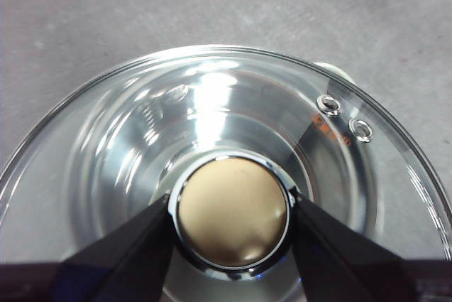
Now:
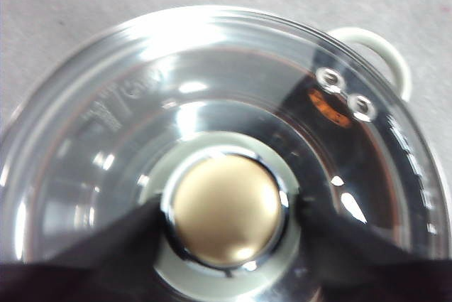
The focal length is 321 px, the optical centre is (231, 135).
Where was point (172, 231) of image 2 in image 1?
moved
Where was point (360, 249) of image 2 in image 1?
on the gripper
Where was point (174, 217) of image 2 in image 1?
moved
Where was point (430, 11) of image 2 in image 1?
[391, 61]
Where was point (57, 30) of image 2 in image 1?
[102, 60]
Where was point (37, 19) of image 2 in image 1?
[86, 50]
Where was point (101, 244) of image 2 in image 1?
on the gripper
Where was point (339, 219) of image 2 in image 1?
on the gripper
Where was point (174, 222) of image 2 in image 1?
moved
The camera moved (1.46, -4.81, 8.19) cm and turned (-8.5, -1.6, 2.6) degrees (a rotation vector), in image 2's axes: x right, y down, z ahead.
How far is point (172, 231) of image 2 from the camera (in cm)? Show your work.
Same point in image 1: it moved, so can't triangulate
Depth by eye: about 11.9 cm
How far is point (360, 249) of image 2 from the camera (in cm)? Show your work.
Same point in image 1: it moves with the camera, so can't triangulate
Depth by eye: about 8.4 cm
